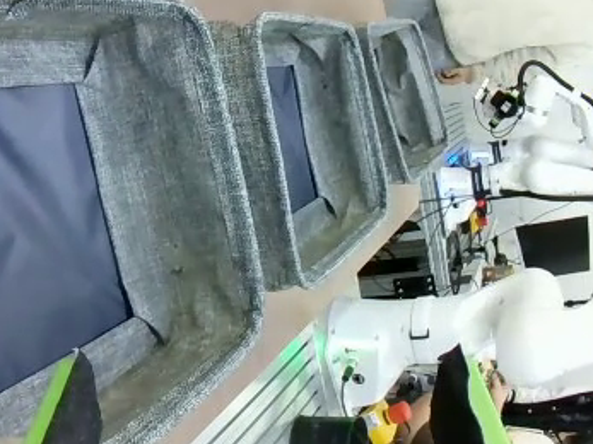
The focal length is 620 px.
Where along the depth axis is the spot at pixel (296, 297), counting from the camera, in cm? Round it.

65 cm

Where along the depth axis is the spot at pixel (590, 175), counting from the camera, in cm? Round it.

192 cm

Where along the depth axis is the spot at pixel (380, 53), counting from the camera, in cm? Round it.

100 cm

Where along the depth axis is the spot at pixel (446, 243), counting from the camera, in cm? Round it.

218 cm

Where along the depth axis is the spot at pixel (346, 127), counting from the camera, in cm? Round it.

71 cm

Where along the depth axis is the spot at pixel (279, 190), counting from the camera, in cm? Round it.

45 cm

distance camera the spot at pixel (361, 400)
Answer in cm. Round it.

106 cm

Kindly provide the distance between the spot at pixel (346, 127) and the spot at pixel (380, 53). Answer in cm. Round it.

34 cm

